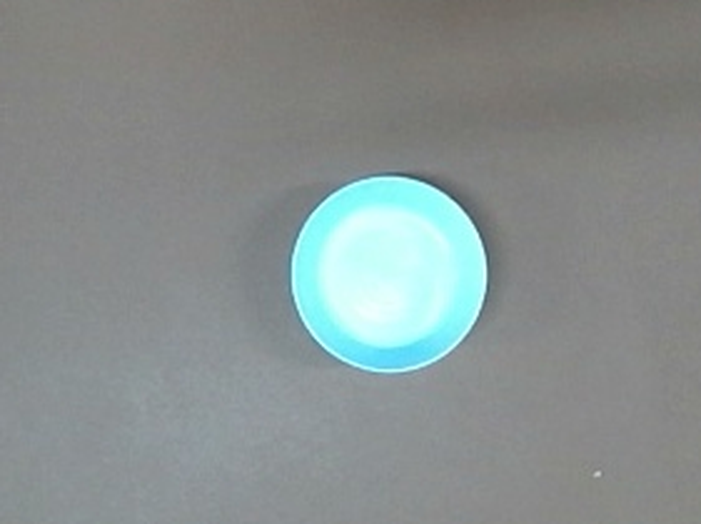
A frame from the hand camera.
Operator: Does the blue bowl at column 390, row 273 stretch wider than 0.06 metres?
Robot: yes
